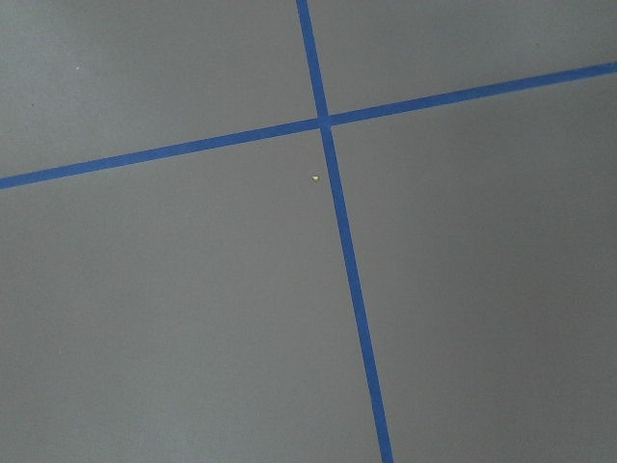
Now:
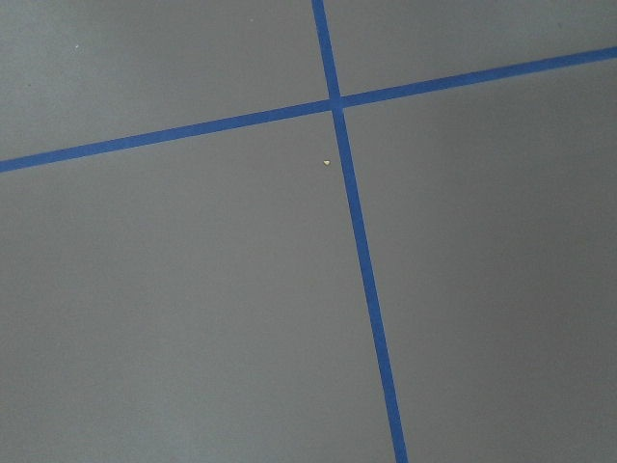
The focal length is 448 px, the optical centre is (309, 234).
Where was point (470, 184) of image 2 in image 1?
[452, 198]
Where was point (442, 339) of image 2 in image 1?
[425, 346]
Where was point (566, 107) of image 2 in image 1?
[543, 124]
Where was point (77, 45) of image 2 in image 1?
[78, 67]
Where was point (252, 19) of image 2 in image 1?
[244, 42]
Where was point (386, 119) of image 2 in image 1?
[371, 136]
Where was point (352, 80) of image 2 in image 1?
[339, 99]
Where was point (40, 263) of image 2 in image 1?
[43, 275]
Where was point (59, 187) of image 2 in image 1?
[61, 202]
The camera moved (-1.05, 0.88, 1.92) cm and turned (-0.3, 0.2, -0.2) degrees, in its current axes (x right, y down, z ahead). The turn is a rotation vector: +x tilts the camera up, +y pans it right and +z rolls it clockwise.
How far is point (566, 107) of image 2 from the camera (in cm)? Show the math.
Match in image 1: (543, 124)
Lens distortion: small
Without the rotation = (543, 124) rotated by (0.3, -0.2, 0.2) degrees = (542, 123)
Disparity in x = 542 - 566 = -24 px
Pixels from centre = 542 - 309 = 233 px
Depth = (focal length * move right - pixels from centre * move ahead) / disparity = (448 * (-1.05) - 233 * 1.92) / (-24) = (-470.4 - 447.36) / (-24) = -917.76 / (-24) = 38.2 cm
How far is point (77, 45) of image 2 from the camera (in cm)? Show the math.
Match in image 1: (78, 67)
Lens distortion: small
Without the rotation = (78, 67) rotated by (0.3, -0.2, 0.2) degrees = (76, 63)
Disparity in y = 63 - 45 = 18 px
Pixels from centre = 63 - 234 = -171 px
Depth = (focal length * move down - pixels from centre * move ahead) / disparity = (448 * 0.88 - (-171) * 1.92) / 18 = (394.24 - (-328.32)) / 18 = 722.56 / 18 = 40.1 cm
